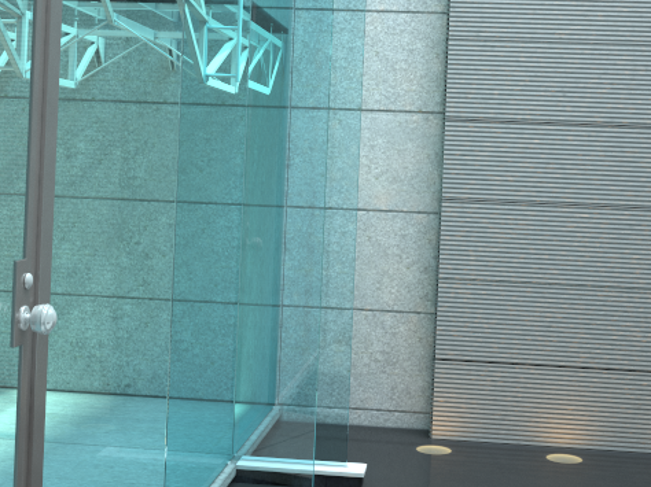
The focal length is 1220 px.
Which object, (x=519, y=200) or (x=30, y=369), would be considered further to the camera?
(x=519, y=200)

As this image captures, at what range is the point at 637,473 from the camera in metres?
4.35

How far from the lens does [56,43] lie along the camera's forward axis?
6.90ft

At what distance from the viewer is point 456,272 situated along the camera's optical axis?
4710 millimetres

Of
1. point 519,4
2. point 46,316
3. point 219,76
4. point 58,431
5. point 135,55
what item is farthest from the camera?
point 519,4

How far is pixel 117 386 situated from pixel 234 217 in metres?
0.60

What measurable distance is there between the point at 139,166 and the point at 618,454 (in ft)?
8.63

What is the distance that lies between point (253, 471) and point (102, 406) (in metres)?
0.66

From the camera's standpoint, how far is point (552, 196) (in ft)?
15.3

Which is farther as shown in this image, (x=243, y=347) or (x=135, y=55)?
(x=243, y=347)

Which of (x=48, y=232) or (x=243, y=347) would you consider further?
(x=243, y=347)

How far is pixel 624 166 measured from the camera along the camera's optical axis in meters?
4.62

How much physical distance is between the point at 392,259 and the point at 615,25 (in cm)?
127

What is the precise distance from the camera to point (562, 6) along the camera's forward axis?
15.1ft

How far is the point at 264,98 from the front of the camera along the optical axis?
9.96 ft

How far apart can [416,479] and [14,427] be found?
2.31 metres

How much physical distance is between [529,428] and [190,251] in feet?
6.89

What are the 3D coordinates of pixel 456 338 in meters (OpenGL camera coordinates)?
(0.51, -0.36, -4.73)

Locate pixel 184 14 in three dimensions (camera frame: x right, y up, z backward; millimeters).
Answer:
(-356, 579, -3046)

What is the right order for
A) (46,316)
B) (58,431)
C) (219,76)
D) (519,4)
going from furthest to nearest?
1. (519,4)
2. (219,76)
3. (58,431)
4. (46,316)

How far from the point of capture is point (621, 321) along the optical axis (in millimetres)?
4661

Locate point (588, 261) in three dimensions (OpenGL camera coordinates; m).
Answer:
(1.01, -0.07, -4.66)

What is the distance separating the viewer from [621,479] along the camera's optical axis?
4261 millimetres
